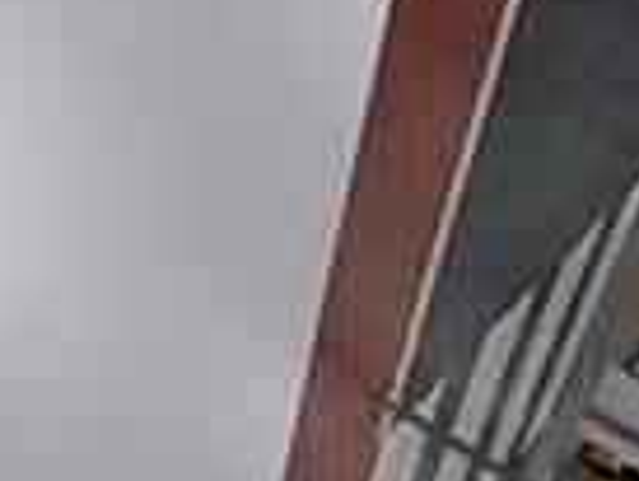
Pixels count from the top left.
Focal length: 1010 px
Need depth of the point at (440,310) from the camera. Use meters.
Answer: 3.78 metres
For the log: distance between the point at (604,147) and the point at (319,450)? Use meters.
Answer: 2.15 metres
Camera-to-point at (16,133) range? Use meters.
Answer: 0.33 metres
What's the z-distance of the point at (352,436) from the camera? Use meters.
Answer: 3.64 metres
